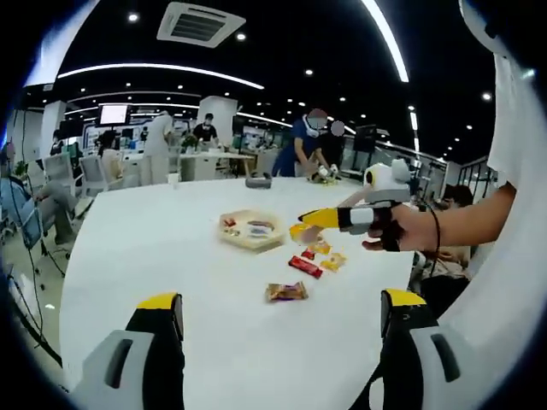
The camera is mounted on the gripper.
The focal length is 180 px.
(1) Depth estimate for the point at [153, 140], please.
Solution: 174.9cm.
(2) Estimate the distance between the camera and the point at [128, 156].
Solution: 195.9cm.
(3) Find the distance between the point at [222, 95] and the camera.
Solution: 490.3cm.
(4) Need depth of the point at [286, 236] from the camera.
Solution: 57.1cm.
